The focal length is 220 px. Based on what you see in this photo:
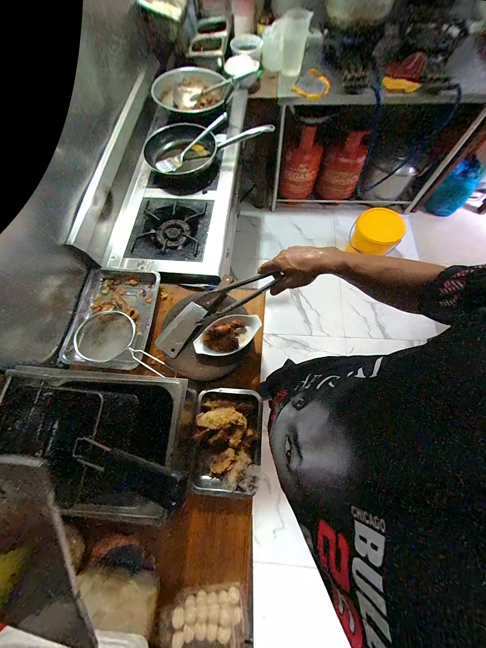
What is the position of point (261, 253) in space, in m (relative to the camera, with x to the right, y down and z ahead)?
(0.146, -0.558, 1.773)

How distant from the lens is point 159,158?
948 mm

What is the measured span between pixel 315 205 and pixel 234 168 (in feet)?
4.008

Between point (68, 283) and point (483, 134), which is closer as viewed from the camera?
point (68, 283)

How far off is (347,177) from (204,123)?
1.172 m

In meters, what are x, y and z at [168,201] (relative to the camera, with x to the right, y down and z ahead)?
(-0.301, -0.492, 0.900)

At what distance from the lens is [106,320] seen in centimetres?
74.4

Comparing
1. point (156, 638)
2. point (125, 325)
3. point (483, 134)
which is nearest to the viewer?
point (156, 638)

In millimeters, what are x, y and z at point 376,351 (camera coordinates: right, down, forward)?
(896, 183, 1504)

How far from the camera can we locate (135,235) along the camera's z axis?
0.860 metres

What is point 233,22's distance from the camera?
1.165m

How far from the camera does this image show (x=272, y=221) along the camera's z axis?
1864 mm

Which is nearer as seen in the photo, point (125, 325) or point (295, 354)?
point (125, 325)

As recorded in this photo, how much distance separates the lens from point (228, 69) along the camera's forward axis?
1.152 m

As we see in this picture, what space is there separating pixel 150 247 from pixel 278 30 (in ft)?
4.090

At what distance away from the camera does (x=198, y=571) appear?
52.9 cm

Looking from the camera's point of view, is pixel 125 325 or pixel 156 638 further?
pixel 125 325

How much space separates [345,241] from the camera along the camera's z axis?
72.75 inches

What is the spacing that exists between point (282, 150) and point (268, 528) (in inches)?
87.42

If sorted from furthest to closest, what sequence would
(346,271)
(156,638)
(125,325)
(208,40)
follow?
(208,40) > (125,325) > (156,638) > (346,271)

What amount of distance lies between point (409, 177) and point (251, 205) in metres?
1.203

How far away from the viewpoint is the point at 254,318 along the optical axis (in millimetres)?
662

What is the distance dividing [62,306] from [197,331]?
1.613 feet
